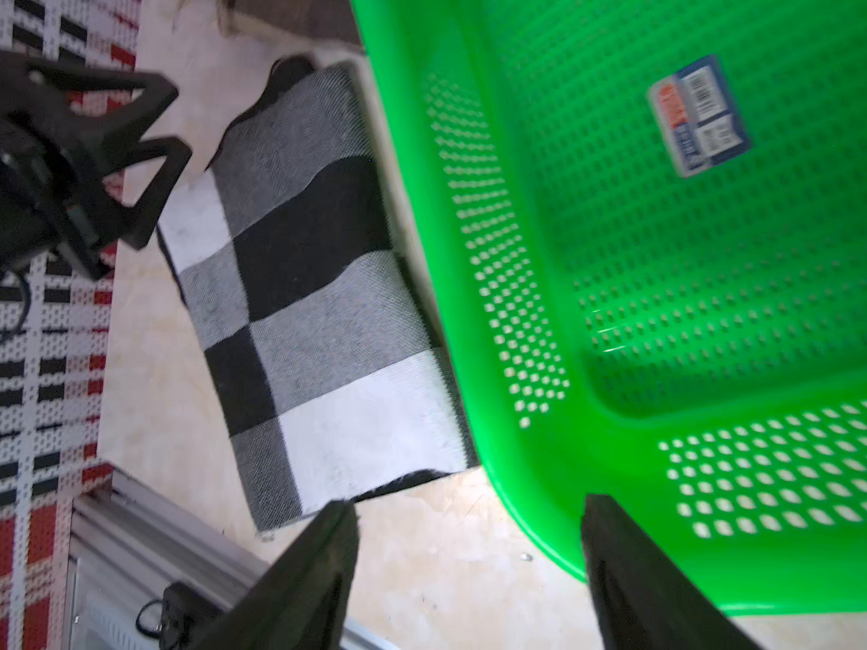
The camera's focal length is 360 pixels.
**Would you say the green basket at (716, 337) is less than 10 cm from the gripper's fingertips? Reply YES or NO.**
NO

